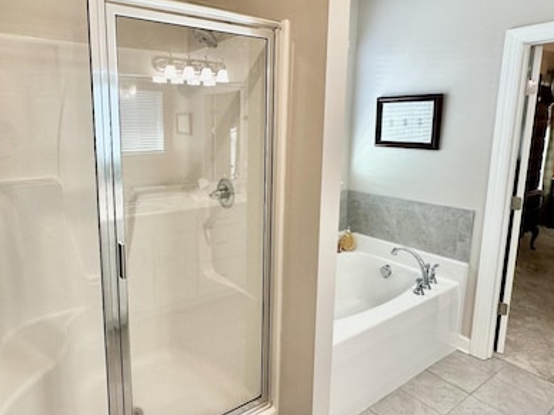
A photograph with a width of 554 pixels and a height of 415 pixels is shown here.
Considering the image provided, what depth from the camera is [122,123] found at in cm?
135

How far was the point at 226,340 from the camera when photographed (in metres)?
1.94

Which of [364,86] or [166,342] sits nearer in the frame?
[166,342]

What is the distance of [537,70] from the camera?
7.94ft

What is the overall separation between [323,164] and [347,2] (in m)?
0.62

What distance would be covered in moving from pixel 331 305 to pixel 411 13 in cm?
226

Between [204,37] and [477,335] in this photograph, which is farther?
[477,335]

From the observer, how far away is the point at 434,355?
261 centimetres

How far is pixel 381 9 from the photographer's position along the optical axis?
9.37ft

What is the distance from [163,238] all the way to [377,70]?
2190 millimetres

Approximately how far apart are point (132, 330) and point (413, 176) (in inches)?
89.1

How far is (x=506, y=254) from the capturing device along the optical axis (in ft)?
8.57

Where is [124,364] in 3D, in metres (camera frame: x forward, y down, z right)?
(1.39, 0.63, -0.62)

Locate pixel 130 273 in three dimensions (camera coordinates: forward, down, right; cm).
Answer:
(172, 33, -76)

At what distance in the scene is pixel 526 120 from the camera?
2480mm

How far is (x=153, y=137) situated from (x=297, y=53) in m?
0.84

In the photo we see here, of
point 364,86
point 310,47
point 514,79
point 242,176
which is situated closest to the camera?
point 310,47

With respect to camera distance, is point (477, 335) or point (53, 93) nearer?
point (53, 93)

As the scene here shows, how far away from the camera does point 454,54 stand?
2567mm

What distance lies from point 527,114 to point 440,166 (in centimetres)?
56

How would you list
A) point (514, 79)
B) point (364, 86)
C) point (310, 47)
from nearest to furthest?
point (310, 47), point (514, 79), point (364, 86)

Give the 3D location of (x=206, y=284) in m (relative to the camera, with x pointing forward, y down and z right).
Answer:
(2.01, 0.43, -0.42)

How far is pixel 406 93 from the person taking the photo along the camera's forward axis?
2.82m
